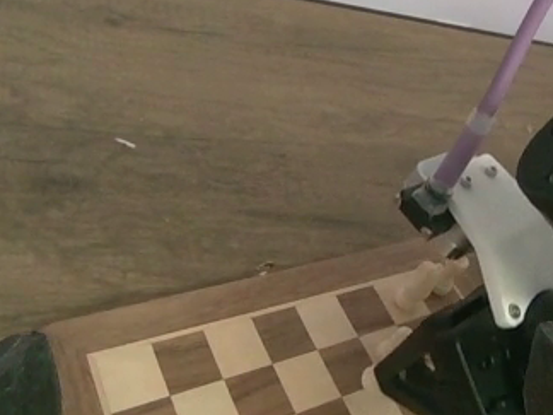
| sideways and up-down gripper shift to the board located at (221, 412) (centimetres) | left by 3.6, then down by 20.4 |
